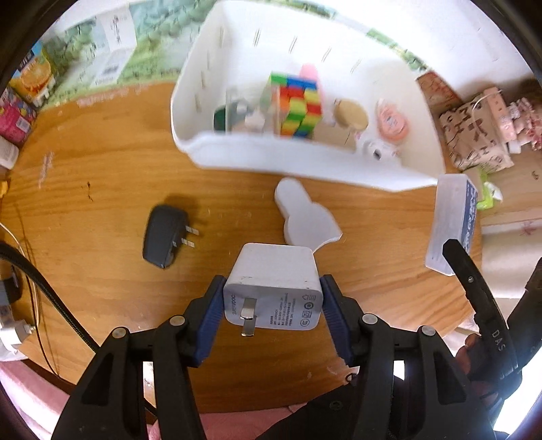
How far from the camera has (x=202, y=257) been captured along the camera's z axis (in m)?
0.204

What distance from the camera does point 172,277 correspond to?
0.194m

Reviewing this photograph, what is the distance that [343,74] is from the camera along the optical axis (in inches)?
10.80

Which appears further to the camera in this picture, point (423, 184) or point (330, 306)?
point (423, 184)

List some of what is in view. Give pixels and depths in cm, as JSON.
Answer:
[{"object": "white charger block", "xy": [274, 288], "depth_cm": 9.3}, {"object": "table", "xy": [102, 169], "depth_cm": 17.9}, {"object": "black plug adapter", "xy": [166, 237], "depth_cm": 17.4}, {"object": "white bin", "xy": [305, 162], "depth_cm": 18.7}, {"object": "colourful puzzle cube", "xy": [300, 105], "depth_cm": 18.3}]

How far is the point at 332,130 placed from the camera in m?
0.224

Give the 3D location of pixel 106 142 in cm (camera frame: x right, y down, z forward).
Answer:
(-20.5, -10.4, 18.1)

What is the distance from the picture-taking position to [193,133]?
0.194 metres

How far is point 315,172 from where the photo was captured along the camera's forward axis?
0.216 meters

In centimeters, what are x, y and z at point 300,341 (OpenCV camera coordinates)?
(3.5, 13.9, 22.2)

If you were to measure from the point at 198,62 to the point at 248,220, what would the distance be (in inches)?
7.13

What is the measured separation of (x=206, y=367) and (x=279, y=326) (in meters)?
0.163

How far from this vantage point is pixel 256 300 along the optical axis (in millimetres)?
95

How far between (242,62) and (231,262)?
0.277 meters

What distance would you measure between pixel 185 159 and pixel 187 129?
0.146 feet

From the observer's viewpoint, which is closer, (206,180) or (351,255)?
(206,180)

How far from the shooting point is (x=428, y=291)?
28.8 centimetres
